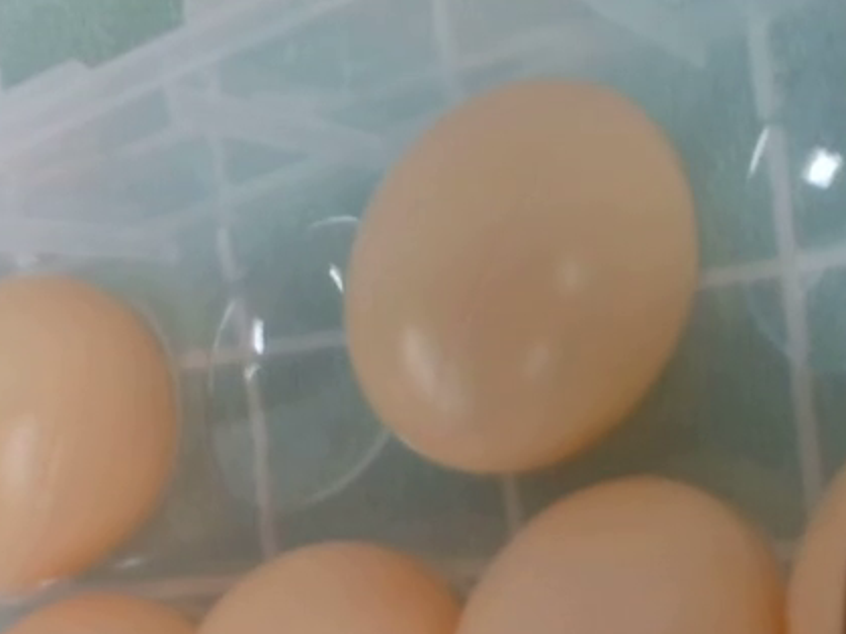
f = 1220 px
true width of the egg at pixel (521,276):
2 in
